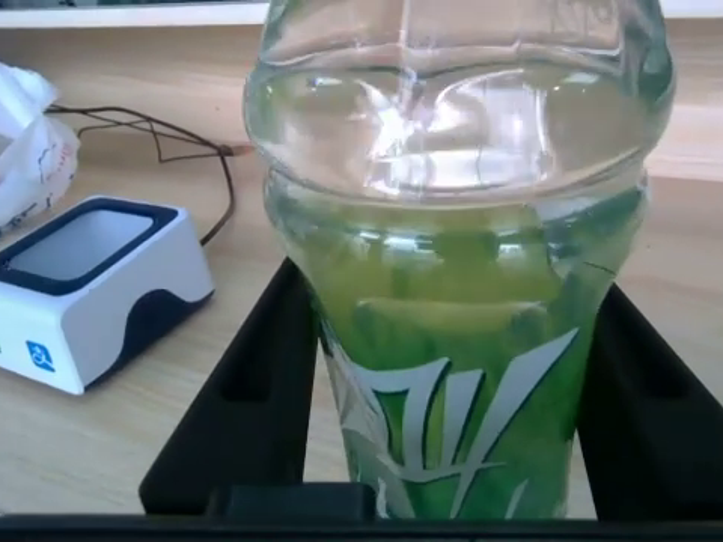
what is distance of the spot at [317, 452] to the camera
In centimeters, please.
Approx. 24.6 centimeters

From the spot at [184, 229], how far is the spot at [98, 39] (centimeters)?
Approx. 54.2 centimeters

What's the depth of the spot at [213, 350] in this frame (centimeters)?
Approx. 32.3 centimeters

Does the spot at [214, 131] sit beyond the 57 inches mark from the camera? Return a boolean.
False

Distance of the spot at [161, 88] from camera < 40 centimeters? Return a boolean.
False

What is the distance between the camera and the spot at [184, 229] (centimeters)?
Approx. 33.2 centimeters

